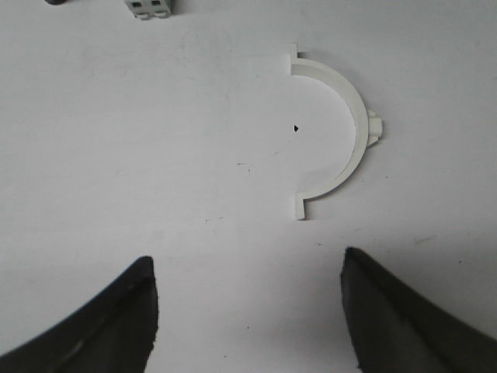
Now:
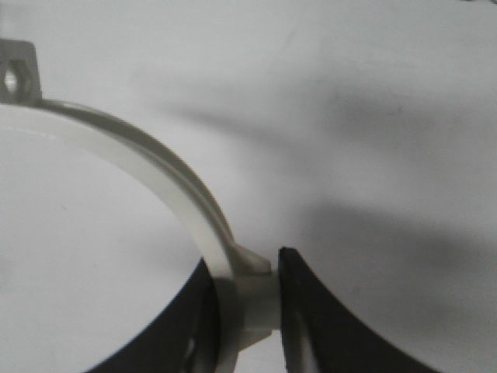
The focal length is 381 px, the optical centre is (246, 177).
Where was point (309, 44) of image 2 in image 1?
[72, 48]
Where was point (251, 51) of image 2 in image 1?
[44, 57]
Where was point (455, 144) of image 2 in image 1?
[154, 80]
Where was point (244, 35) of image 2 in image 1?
[39, 51]
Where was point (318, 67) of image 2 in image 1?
[78, 58]
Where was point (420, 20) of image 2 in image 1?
[124, 27]
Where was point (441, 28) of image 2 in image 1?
[134, 29]
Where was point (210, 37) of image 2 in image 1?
[22, 55]
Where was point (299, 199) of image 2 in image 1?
[77, 125]
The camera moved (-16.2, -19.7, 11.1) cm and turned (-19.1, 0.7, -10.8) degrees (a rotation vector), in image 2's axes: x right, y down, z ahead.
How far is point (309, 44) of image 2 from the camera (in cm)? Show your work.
In image 1: (72, 48)
Lens distortion: small
Without the rotation = (72, 48) rotated by (19.1, -0.7, 10.8) degrees = (75, -161)
Parallax in x = 75 − 309 = -234 px
Pixels from centre = 75 − 246 = -171 px
Depth = (focal length × move right − pixels from centre × move ahead) / parallax = (381 × (-16.2) − (-171) × 11.1) / (-234) = (-6172.2 − (-1898.1)) / (-234) = -4274.1 / (-234) = 18.3 cm
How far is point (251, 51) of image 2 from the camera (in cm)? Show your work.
In image 1: (44, 57)
Lens distortion: small
Without the rotation = (44, 57) rotated by (19.1, -0.7, 10.8) degrees = (40, -155)
Parallax in x = 40 − 251 = -211 px
Pixels from centre = 40 − 246 = -206 px
Depth = (focal length × move right − pixels from centre × move ahead) / parallax = (381 × (-16.2) − (-206) × 11.1) / (-211) = (-6172.2 − (-2286.6)) / (-211) = -3885.6 / (-211) = 18.4 cm
